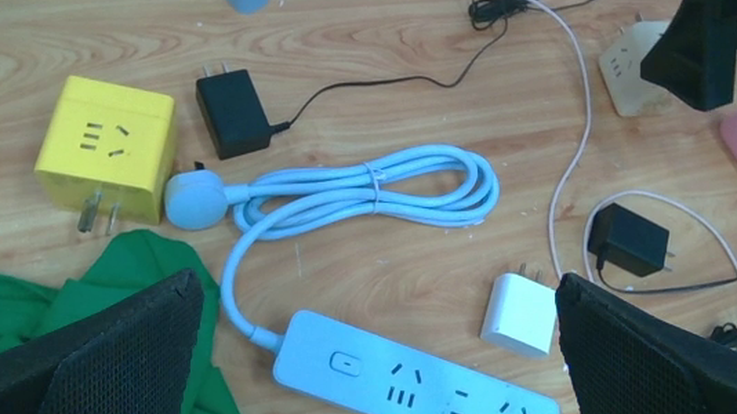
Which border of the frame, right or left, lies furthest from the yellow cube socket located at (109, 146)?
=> right
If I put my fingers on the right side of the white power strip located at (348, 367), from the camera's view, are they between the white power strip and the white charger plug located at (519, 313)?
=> yes
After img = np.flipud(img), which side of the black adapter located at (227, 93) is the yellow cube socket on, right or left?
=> left
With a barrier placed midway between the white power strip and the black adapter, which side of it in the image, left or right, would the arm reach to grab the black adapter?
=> left
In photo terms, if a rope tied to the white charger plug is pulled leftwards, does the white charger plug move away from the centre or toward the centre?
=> toward the centre
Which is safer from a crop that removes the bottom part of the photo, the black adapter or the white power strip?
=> the black adapter
